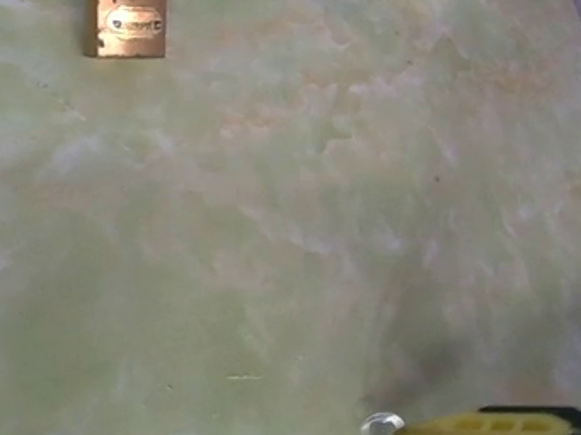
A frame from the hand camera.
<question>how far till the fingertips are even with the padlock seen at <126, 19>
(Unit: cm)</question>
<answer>15.5 centimetres</answer>
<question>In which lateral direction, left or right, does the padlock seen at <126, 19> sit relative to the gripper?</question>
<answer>Left</answer>
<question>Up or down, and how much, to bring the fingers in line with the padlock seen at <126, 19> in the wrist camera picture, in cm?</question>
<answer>Up 0.1 centimetres</answer>
